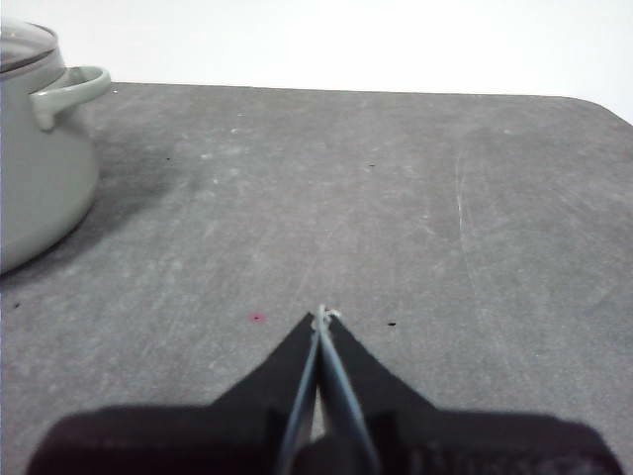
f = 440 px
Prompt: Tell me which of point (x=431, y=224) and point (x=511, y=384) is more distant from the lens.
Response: Point (x=431, y=224)

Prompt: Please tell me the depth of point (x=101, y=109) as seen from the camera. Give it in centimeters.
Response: Roughly 62 cm

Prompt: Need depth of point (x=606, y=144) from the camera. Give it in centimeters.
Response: Roughly 57 cm

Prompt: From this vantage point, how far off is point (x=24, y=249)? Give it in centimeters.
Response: Roughly 31 cm

